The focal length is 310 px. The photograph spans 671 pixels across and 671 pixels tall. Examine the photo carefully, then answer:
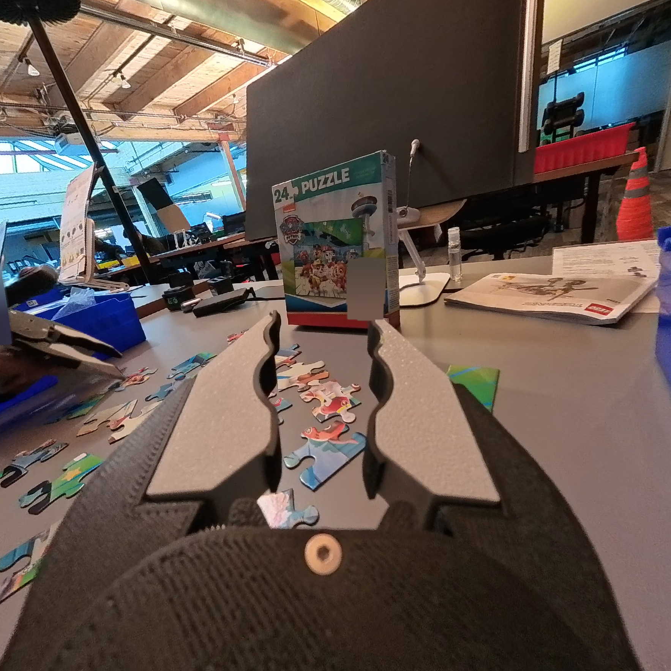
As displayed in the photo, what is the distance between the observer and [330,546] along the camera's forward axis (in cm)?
5.1

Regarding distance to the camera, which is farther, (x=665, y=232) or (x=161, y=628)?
(x=665, y=232)

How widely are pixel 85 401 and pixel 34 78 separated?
6276mm

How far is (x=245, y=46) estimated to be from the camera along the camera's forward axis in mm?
4673

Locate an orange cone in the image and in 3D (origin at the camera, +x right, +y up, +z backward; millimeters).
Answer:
[635, 199], at (1928, 878, -2061)

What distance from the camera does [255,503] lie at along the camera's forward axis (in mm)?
60

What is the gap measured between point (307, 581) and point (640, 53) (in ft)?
25.162

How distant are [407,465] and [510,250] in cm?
220.9

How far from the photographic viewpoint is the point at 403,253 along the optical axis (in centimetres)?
378.7

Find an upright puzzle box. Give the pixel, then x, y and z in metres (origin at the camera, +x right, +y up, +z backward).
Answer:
(335, 242), at (-0.001, 0.126, -0.418)

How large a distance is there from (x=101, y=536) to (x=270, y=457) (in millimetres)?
33

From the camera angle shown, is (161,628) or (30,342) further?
(30,342)

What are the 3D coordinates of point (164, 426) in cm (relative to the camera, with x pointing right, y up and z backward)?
(-4.3, -2.3, -7.5)

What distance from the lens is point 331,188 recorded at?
0.402 m

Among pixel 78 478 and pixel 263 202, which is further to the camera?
pixel 263 202

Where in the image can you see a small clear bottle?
(454, 254)

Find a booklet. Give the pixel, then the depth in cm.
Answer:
[544,298], 39.2 cm

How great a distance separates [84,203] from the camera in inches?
44.69

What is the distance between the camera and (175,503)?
59 millimetres

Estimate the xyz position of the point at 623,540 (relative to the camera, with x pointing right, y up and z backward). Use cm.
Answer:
(13.8, -9.8, -15.0)

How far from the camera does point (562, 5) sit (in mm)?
4536
